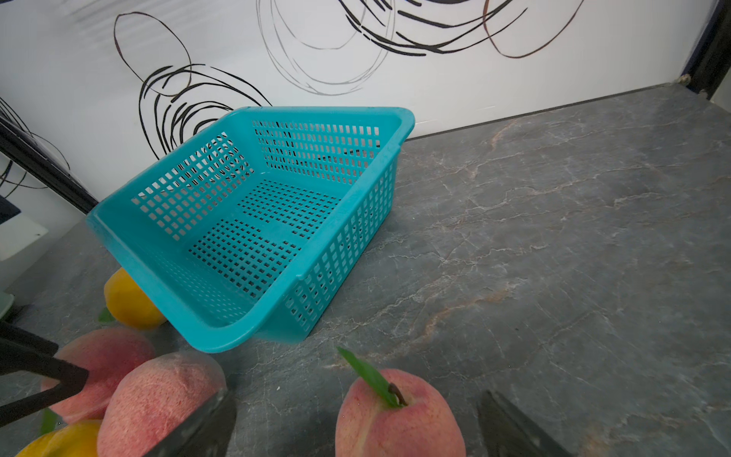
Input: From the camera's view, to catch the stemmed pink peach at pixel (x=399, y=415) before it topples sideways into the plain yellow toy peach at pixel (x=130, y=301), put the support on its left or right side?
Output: Left.
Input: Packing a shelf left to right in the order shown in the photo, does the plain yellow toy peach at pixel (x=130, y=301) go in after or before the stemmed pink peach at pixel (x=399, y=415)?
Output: Before.
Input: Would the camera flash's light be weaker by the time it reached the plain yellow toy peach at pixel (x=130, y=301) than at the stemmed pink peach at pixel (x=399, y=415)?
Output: Yes.
